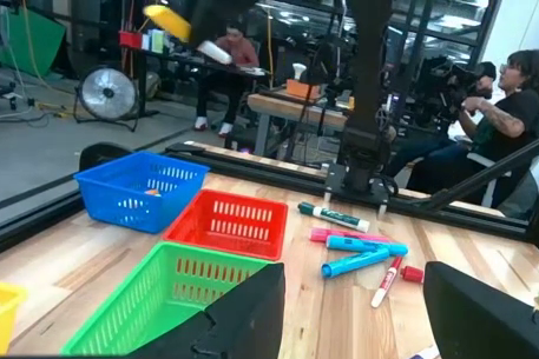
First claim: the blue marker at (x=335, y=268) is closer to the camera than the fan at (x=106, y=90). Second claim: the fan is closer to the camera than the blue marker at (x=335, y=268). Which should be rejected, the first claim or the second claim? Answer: the second claim
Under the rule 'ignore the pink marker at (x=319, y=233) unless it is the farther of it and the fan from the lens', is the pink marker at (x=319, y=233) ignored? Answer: yes
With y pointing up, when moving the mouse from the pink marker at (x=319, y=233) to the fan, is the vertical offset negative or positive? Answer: positive
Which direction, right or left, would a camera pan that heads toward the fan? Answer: left
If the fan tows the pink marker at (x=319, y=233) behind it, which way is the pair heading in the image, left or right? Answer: left
